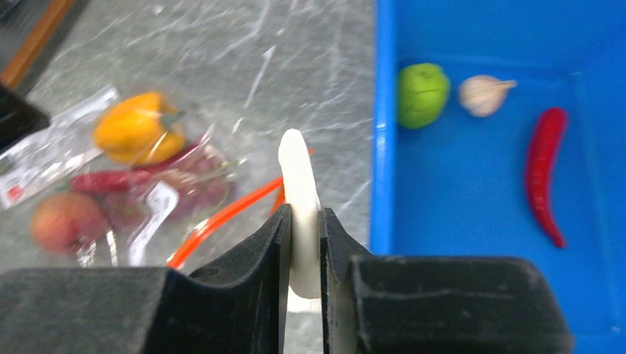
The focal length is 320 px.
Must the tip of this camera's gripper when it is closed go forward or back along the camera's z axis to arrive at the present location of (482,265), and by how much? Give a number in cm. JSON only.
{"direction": "back", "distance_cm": 11.5}

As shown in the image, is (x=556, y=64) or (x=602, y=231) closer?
(x=602, y=231)

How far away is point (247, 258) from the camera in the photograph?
8.6 cm

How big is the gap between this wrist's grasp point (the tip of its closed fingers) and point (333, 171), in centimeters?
23.5

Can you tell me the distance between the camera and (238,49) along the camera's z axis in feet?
1.41

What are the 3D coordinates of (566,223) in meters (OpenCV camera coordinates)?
(0.278, 0.054, 0.356)

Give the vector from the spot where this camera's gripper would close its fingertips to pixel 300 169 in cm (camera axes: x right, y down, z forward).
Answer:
(-0.3, -2.2, 0.2)

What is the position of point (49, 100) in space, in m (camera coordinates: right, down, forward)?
(-0.352, -0.098, 0.414)

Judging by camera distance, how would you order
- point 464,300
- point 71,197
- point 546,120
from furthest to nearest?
point 546,120 → point 71,197 → point 464,300

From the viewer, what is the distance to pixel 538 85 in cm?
40.3

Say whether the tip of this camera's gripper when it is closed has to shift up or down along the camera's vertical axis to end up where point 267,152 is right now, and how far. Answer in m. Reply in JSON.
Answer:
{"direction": "up", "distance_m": 0.047}

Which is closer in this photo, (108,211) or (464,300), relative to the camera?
(464,300)

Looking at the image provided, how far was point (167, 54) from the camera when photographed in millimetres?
430

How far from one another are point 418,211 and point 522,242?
118mm

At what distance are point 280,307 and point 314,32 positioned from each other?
1.351 ft

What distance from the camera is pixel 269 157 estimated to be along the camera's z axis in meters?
0.39

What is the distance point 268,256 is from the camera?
8.9 centimetres

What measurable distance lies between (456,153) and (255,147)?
242 millimetres

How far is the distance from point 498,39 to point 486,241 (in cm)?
23.7

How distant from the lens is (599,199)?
0.36 m

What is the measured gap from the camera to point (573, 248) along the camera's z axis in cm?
34.9

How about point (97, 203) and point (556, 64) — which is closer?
point (97, 203)

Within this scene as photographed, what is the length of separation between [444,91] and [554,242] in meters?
0.20

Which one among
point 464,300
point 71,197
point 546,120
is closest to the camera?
point 464,300

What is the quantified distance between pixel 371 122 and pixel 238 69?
18.9 centimetres

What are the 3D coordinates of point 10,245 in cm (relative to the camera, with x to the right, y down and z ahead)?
(-35.4, 8.0, 36.4)

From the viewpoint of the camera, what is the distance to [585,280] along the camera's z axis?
1.115 ft
